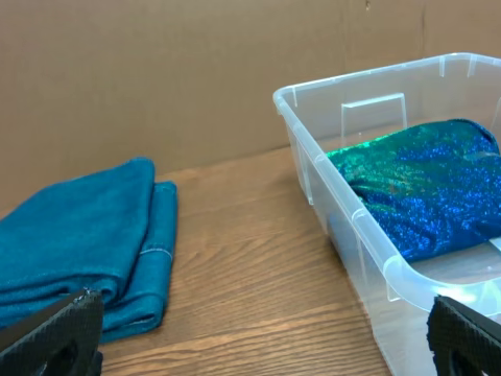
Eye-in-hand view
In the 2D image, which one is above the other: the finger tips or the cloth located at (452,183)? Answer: the cloth located at (452,183)
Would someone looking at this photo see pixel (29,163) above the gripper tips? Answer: yes
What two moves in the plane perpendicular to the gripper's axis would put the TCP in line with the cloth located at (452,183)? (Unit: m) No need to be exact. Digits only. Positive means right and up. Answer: 0.19, -0.07
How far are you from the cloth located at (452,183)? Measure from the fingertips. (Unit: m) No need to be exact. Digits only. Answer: 0.31
